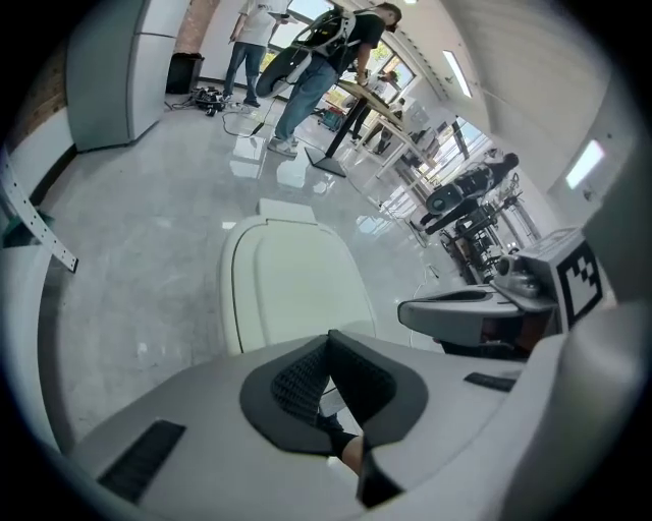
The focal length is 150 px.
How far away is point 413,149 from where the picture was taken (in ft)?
5.86

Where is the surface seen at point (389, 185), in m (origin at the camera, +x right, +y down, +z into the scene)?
(1.012, -1.189, 2.280)

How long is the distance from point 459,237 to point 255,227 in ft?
11.28

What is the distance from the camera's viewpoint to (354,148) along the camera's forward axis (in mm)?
2506

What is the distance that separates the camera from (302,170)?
1.11m

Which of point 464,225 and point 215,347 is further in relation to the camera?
point 464,225

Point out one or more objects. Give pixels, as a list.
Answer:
- bin [290, 285]

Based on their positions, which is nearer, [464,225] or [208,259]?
[208,259]

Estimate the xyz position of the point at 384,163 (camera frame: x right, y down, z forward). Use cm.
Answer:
(129.0, -216.1, 305.4)

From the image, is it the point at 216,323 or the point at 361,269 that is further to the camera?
the point at 361,269

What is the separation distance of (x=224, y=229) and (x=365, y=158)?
2770mm

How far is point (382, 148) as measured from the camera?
12.128 feet

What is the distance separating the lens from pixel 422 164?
184.02 inches

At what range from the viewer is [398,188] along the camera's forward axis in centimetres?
254.4

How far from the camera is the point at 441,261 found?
1.87 meters

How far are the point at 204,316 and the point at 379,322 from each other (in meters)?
0.77

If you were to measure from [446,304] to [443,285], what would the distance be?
1.87 meters

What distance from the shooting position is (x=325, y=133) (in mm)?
2103
